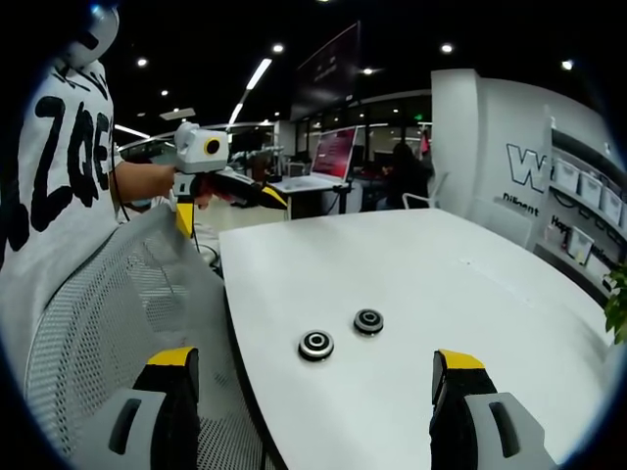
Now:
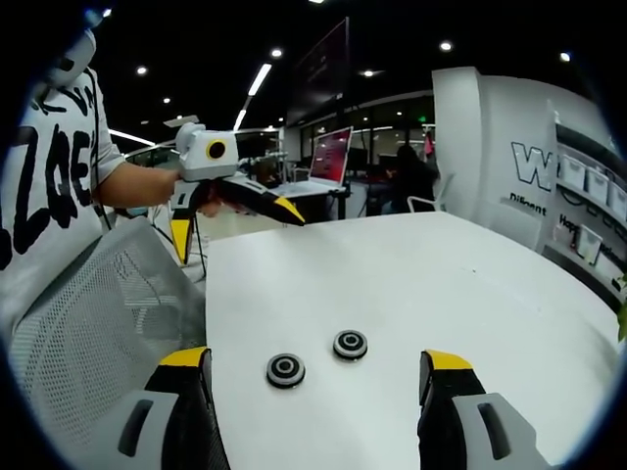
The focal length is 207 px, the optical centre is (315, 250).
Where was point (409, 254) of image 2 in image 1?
[410, 246]
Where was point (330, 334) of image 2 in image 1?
[348, 314]
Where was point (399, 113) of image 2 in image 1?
[395, 110]
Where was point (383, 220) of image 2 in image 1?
[385, 215]
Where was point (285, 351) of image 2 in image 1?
[315, 327]
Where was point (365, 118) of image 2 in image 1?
[362, 115]
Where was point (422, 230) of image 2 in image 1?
[420, 225]
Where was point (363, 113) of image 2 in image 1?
[360, 109]
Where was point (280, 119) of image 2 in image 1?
[276, 114]
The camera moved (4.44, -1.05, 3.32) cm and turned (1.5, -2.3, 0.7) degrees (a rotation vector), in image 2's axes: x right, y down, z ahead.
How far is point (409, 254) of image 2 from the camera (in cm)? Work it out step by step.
Same point in image 1: (410, 246)
Lens distortion: too large to triangulate
Depth ≈ 50.9 cm
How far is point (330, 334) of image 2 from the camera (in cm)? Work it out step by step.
Same point in image 1: (348, 314)
Lens distortion: small
Without the rotation = (348, 314) rotated by (-1.5, 2.3, -0.7) degrees = (358, 320)
Shift in x = 358 − 330 = 28 px
Pixels from centre = 358 − 315 = 43 px
Depth = (focal length × move right − pixels from centre × move ahead) ÷ shift = (207 × 4.44 − 43 × 3.32) ÷ 28 = (919.08 − 142.76) ÷ 28 = 776.32 ÷ 28 = 27.7 cm
